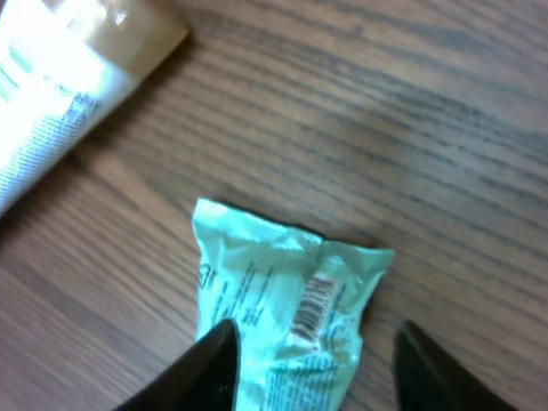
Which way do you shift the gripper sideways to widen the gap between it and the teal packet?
Right.
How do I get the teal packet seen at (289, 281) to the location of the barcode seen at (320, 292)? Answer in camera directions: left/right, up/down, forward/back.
Right 0.5 inches, down 0.2 inches, back 0.0 inches.
